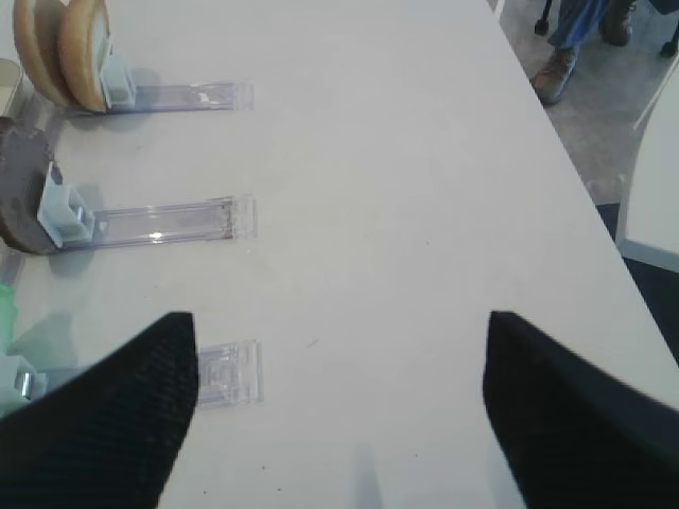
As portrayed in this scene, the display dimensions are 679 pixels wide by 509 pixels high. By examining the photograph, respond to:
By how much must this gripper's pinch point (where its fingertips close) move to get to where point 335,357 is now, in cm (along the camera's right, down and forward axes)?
(-0.3, 4.4, 17.9)

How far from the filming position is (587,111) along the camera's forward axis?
5.407 feet

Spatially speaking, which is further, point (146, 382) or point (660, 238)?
point (660, 238)

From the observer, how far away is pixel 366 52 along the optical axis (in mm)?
497

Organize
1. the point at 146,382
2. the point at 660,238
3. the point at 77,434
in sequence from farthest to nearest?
the point at 660,238
the point at 146,382
the point at 77,434

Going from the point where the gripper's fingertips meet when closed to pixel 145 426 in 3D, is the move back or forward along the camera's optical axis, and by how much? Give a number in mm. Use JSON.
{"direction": "back", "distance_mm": 30}

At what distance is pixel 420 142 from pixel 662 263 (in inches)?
8.10

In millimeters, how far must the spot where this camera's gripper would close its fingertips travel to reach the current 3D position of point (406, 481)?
179

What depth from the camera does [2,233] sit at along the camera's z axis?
27.9 centimetres

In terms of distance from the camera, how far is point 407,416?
28.5 cm

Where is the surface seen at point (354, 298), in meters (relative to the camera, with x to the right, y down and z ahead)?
(0.008, 0.038, 0.327)

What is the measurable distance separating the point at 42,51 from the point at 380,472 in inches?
13.13

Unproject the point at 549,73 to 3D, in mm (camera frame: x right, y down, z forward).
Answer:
(656, -524, 1657)

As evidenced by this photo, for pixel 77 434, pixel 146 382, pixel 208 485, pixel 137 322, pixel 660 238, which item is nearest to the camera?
pixel 77 434

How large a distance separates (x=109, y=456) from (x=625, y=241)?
407mm

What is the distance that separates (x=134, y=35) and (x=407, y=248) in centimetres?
33.5

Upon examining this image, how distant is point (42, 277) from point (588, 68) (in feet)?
6.173

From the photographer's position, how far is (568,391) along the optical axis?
3.36 inches

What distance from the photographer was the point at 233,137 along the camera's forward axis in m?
0.413

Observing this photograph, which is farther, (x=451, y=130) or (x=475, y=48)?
(x=475, y=48)

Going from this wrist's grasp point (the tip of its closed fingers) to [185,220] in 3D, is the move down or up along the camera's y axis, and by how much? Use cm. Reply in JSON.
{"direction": "up", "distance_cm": 3.8}

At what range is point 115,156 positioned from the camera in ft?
1.278

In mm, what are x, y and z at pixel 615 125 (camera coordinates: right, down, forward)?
(846, -350, 1616)

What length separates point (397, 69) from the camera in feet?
1.589

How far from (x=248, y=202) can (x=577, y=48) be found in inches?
63.56

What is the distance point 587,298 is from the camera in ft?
1.119

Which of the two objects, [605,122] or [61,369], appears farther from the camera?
[605,122]
